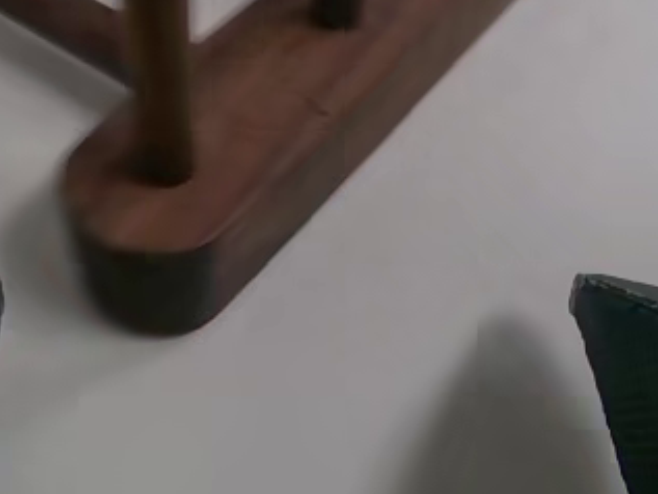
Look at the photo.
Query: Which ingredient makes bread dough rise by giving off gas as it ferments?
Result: Yeast
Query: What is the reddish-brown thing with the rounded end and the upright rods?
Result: It looks like part of a wooden rack, with pegs standing up from its base.
Query: distance camera the spot at pixel <360, 459>
(Unit: centimeters) Don't use digits.
Result: Ten centimetres
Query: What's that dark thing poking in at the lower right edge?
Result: Probably a gripper finger
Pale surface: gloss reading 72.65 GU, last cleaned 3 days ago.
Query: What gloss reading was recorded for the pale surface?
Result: 72.65 GU
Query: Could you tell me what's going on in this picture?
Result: A close-up shows part of a brown wooden frame with upright pegs resting on a plain, pale surface. A dark, tapered piece, likely the gripper's finger, comes in from the right, and soft shadows fall across the surface. The view is slightly blurry.
Query: I want the one farther from the camera, the spot at pixel <135, 17> or the rack near <233, 148>.
Result: The rack near <233, 148>
